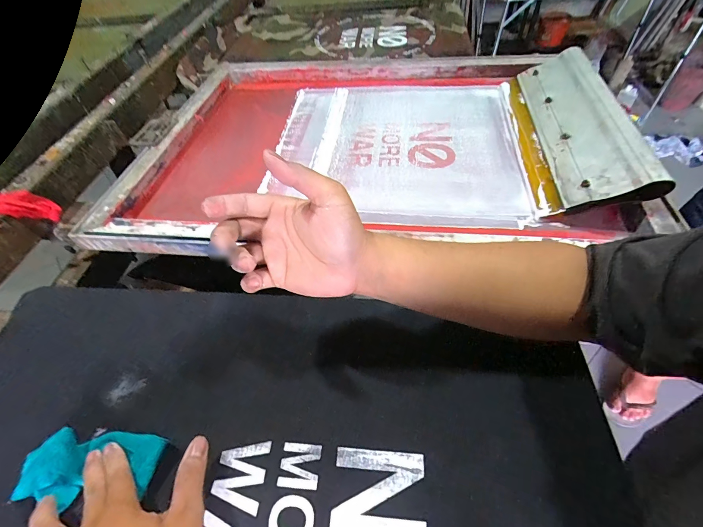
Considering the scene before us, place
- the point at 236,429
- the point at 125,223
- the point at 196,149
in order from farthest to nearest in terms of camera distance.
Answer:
the point at 196,149
the point at 125,223
the point at 236,429

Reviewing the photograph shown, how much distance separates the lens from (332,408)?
11.28 inches

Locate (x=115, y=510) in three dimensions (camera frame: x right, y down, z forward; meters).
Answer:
(-0.158, 0.165, 0.219)

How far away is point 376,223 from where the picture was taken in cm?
41.3

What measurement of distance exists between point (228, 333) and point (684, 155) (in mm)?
2215

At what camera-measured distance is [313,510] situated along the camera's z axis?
0.793 ft

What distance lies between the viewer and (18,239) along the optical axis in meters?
0.441

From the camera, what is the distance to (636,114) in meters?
1.800

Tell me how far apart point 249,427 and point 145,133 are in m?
0.508

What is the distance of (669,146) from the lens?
5.265ft

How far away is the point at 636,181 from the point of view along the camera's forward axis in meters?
0.340

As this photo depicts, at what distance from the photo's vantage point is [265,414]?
28.7 centimetres

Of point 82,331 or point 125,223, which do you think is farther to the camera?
point 125,223

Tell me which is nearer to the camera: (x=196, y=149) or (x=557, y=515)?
(x=557, y=515)

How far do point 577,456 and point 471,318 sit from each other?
0.119 metres

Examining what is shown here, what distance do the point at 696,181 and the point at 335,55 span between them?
187.5 centimetres

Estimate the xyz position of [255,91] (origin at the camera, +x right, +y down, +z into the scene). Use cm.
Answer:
(-20.2, -36.3, 69.1)

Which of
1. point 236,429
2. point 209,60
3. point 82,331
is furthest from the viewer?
point 209,60

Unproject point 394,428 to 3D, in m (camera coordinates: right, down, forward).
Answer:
(0.036, 0.138, 0.274)

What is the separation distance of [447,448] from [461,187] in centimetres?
31.6

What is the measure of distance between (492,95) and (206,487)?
66.5cm

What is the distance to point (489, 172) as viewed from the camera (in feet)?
1.465

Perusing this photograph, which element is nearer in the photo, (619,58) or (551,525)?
(551,525)
